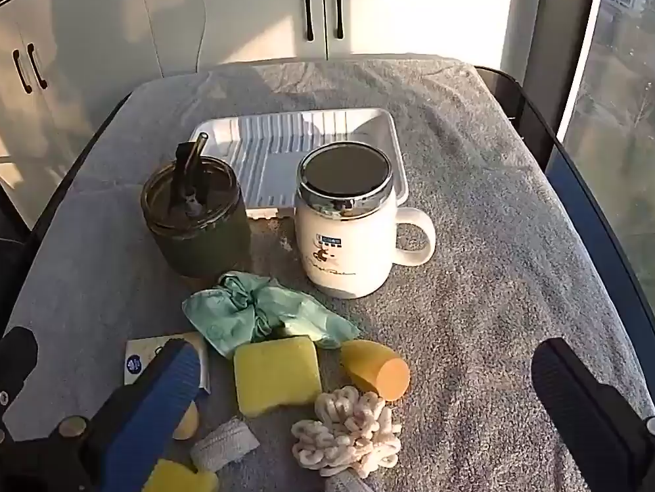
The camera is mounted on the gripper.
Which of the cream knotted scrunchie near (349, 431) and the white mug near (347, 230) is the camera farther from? white mug
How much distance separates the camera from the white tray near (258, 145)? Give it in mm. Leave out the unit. 541
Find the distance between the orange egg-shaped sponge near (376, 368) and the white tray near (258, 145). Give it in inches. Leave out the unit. 14.5
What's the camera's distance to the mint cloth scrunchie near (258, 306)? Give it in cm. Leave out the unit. 31.8
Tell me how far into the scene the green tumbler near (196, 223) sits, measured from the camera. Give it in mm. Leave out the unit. 295
